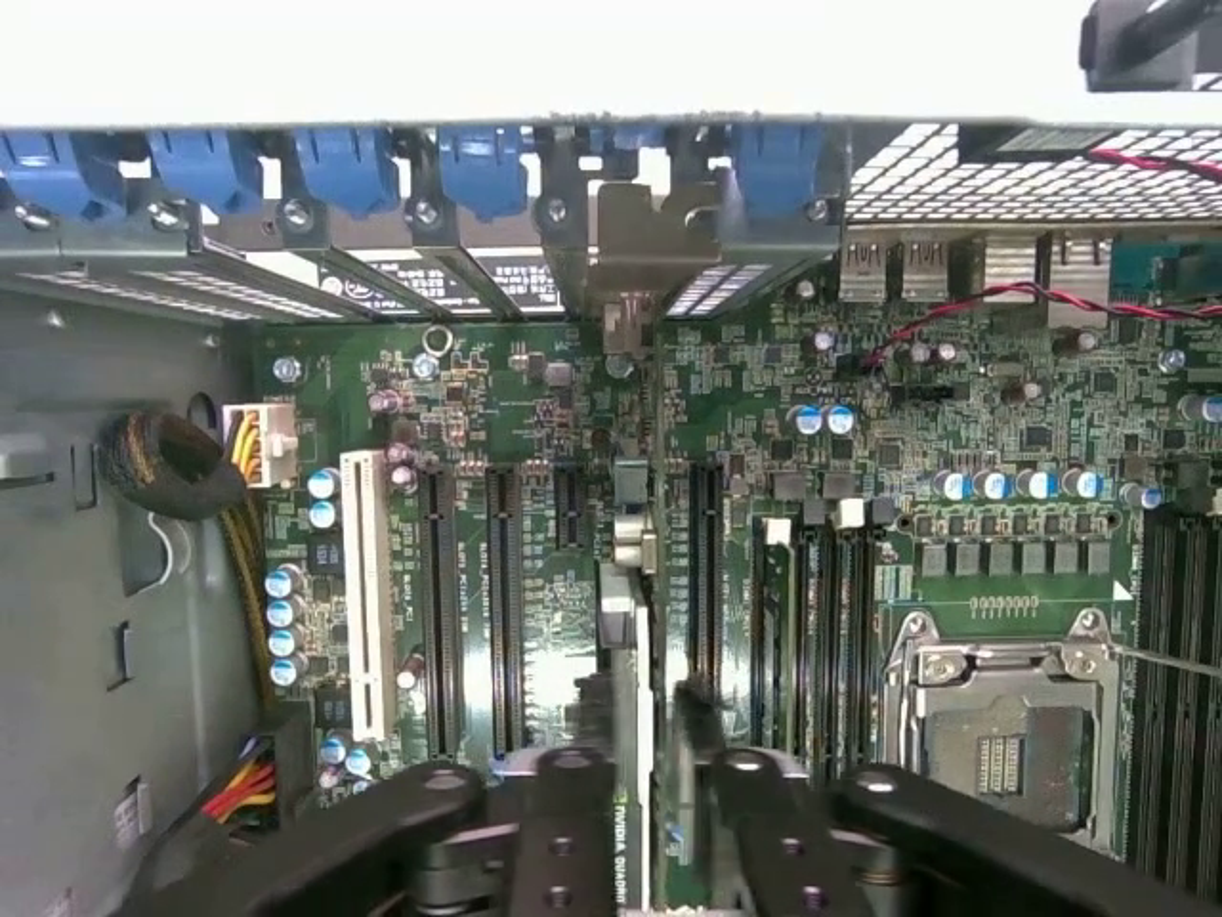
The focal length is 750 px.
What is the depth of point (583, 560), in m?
0.232
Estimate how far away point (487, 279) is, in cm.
15.6
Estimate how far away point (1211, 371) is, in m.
0.231
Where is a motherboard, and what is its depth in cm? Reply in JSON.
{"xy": [881, 535], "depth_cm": 22.1}
